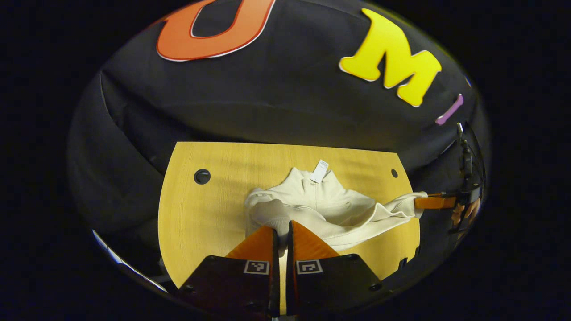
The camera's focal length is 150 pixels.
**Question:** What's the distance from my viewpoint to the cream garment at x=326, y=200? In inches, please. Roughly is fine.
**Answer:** 16

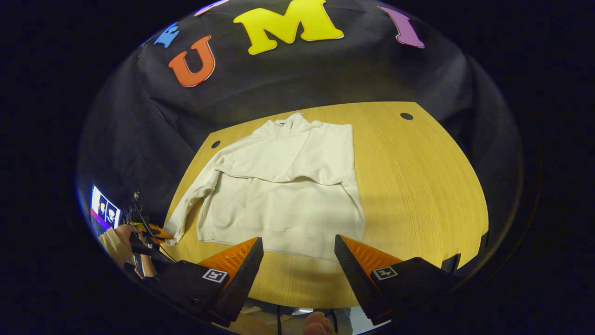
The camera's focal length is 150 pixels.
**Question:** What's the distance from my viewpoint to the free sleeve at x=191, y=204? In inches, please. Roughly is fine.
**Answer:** 15

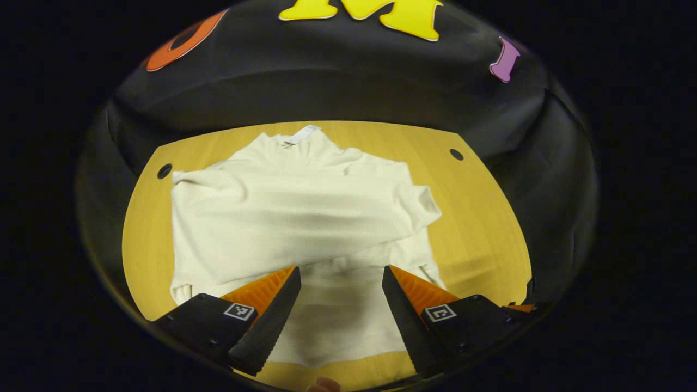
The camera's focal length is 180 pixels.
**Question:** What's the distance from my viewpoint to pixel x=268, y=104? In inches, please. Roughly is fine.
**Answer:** 12

